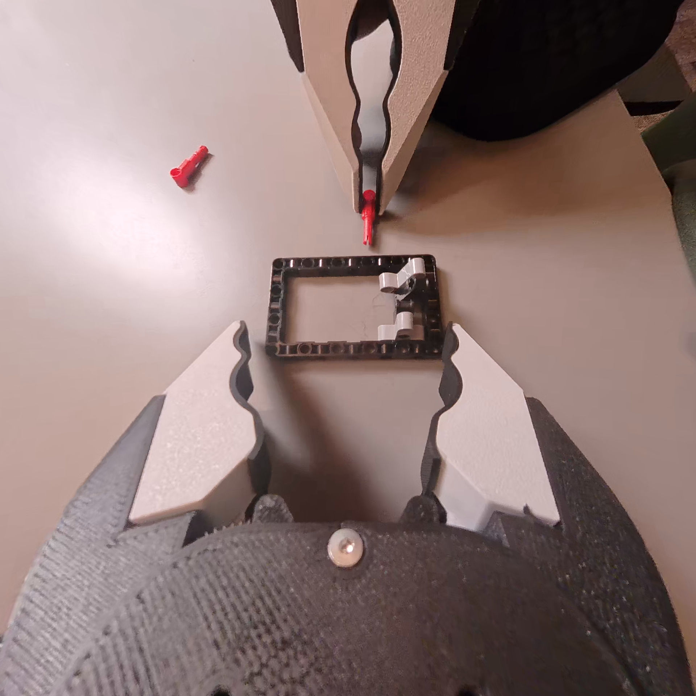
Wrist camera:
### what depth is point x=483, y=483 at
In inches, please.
Roughly 2.5in.

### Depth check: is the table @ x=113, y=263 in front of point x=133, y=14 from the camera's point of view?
yep

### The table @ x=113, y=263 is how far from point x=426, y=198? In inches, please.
Best guess: 7.5in.

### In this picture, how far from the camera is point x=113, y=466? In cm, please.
Its depth is about 6.7cm.

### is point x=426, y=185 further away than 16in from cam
nope

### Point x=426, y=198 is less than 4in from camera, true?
nope

